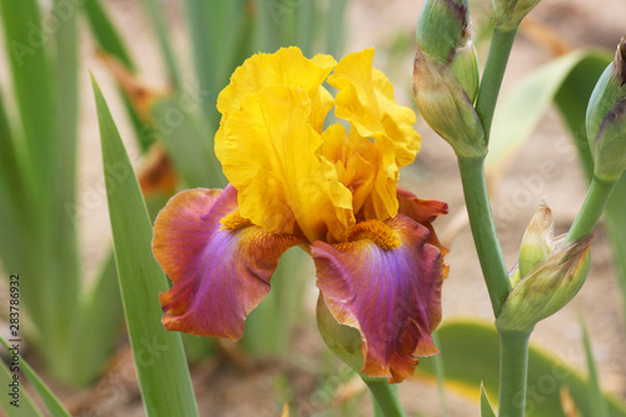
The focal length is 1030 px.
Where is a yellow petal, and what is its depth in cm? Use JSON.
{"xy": [283, 167], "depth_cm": 34.4}
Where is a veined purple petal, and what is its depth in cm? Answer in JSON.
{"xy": [384, 292], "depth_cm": 31.4}
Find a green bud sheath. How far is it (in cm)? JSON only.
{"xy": [447, 107], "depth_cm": 32.5}
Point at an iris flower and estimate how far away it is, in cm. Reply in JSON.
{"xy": [308, 211], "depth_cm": 34.3}
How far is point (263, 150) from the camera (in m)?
0.344
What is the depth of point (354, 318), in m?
0.308
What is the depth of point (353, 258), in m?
0.327
